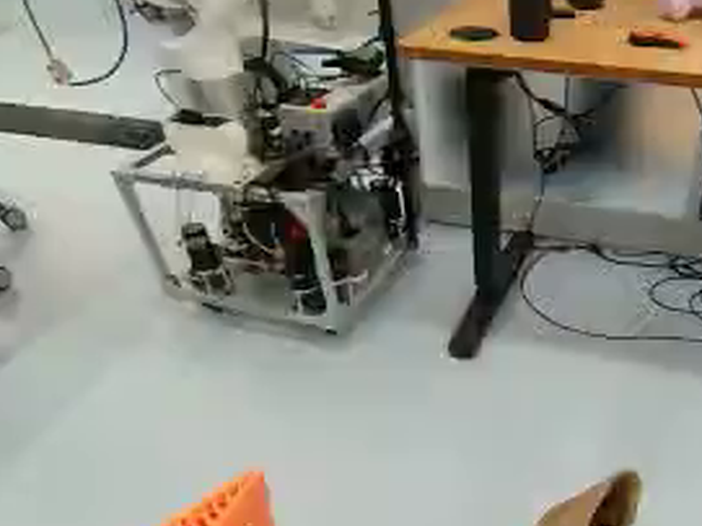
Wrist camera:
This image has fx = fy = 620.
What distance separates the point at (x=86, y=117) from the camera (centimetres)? ~311.1 cm
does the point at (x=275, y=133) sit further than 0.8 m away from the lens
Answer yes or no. yes
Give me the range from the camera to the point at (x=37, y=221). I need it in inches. ~94.1 in
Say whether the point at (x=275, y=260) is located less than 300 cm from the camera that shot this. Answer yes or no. yes
